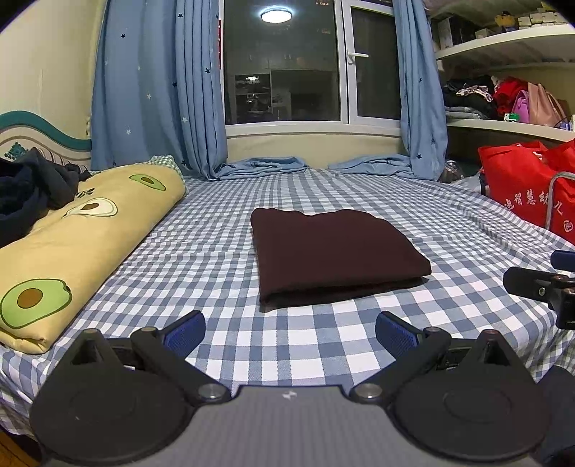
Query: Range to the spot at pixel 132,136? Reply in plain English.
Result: The depth at the spot at pixel 132,136 is 134.4 centimeters.
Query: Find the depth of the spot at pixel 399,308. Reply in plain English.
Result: From the lens, the spot at pixel 399,308 is about 34.9 centimeters away.
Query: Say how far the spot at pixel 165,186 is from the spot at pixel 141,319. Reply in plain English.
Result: The 3D distance between the spot at pixel 165,186 and the spot at pixel 141,319 comes to 65.1 centimeters.
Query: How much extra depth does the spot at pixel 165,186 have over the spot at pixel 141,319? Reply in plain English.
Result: The range offset of the spot at pixel 165,186 beyond the spot at pixel 141,319 is 51.9 centimeters.
